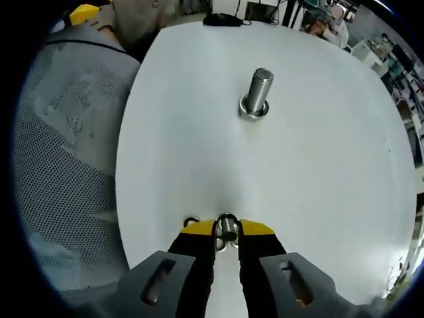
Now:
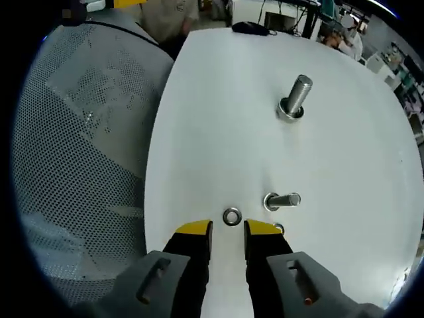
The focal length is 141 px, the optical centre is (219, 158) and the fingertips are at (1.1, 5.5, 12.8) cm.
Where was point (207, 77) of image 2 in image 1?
[171, 77]
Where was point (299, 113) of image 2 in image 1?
[263, 110]
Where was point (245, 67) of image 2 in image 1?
[210, 63]
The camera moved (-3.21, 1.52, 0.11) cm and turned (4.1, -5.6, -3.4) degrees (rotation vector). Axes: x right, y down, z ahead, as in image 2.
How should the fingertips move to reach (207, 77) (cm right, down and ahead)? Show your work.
Match in image 1: (171, 77)
Lens distortion: too large to triangulate
Estimated depth ~ 20.9 cm
Right of the camera ~ -2.0 cm
Down from the camera ~ -13.9 cm
Offset = (right, down, depth) - fingertips = (-2.0, -13.9, 20.9) - (1.1, 5.5, 12.8) = (-3.1, -19.4, 8.1) cm
Would the fingertips close on that exact spot? no
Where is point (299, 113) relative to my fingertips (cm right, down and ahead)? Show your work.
Match in image 1: (263, 110)
Lens distortion: too large to triangulate
Estimated depth ~ 15.3 cm
Right of the camera ~ 10.2 cm
Down from the camera ~ -5.8 cm
Offset = (right, down, depth) - fingertips = (10.2, -5.8, 15.3) - (1.1, 5.5, 12.8) = (9.1, -11.3, 2.5) cm
Would the fingertips close on that exact spot? no
